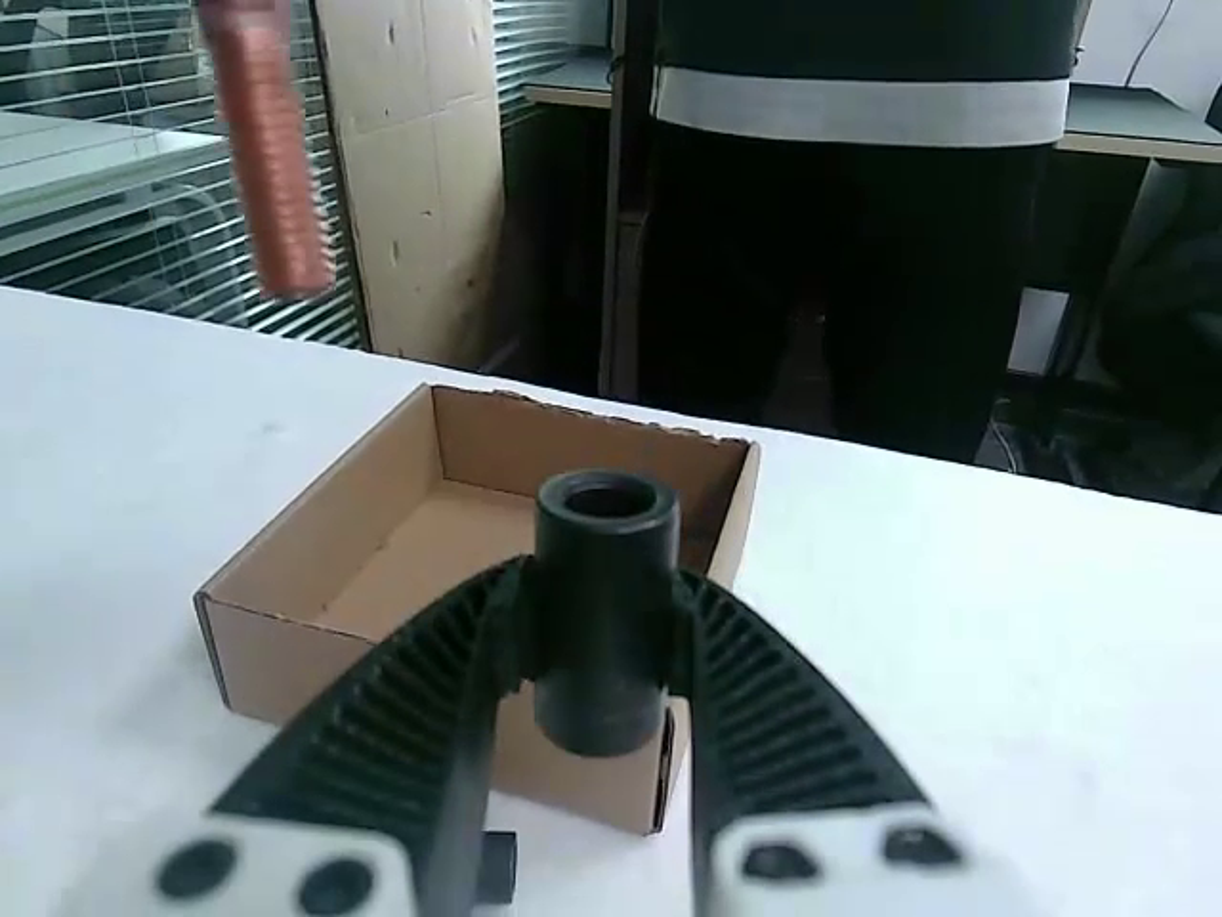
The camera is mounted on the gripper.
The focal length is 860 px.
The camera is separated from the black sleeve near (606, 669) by 13 cm.
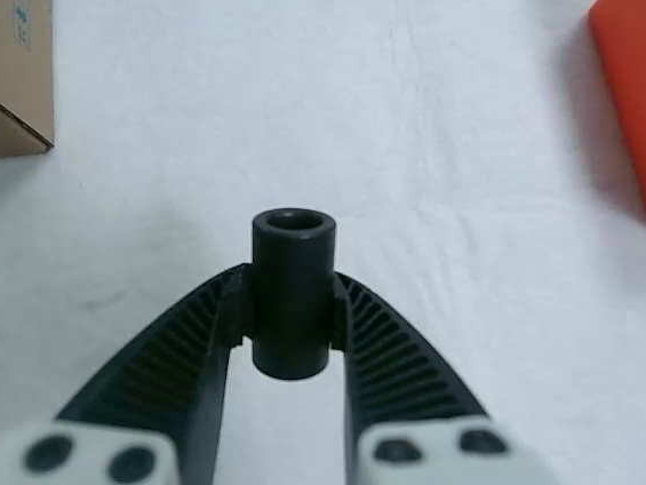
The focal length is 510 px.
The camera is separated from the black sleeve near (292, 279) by 12 cm.
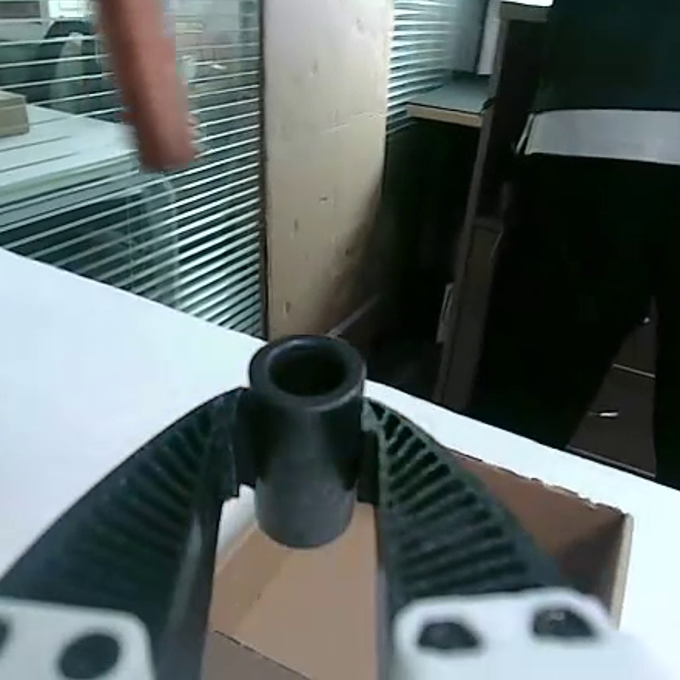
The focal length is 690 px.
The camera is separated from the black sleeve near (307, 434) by 12 cm.
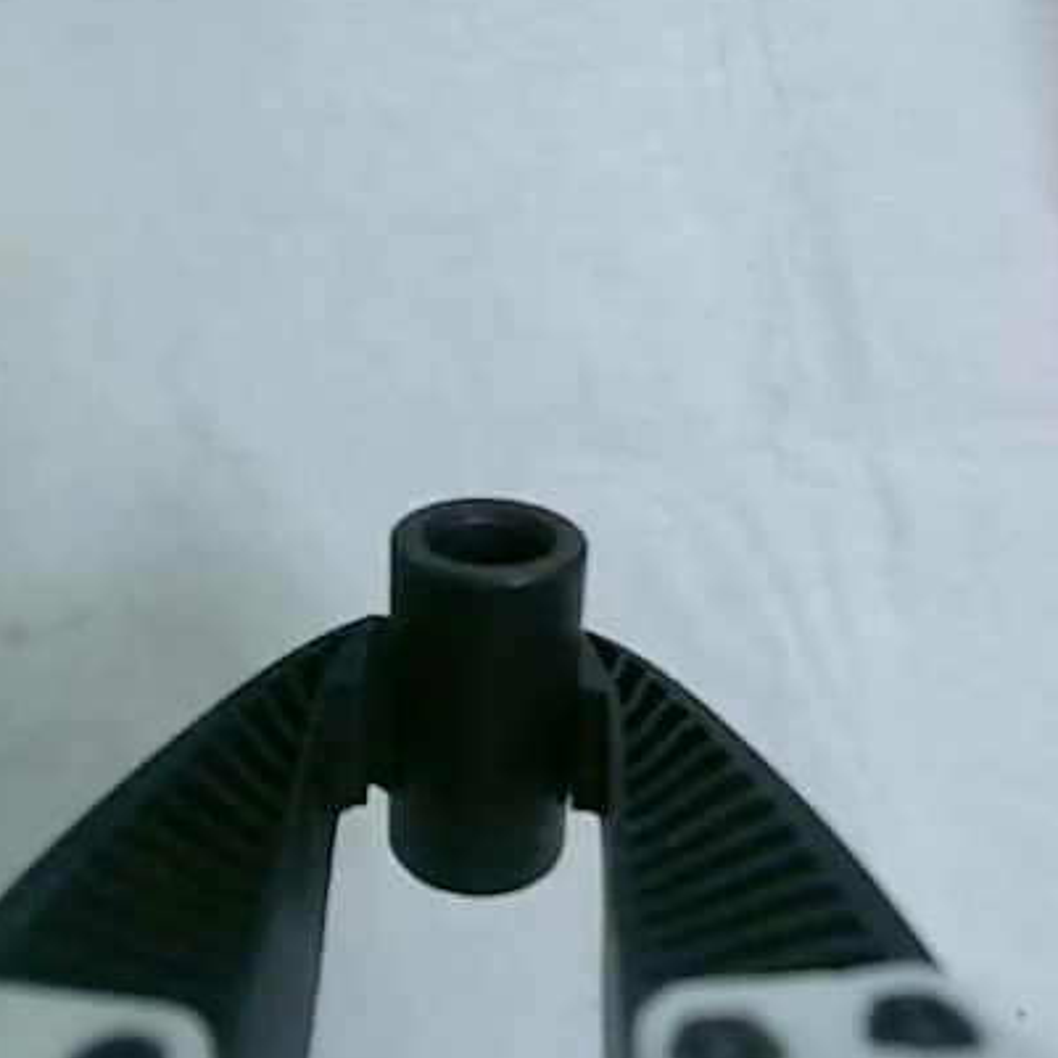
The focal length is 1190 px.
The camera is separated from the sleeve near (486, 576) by 12 cm.
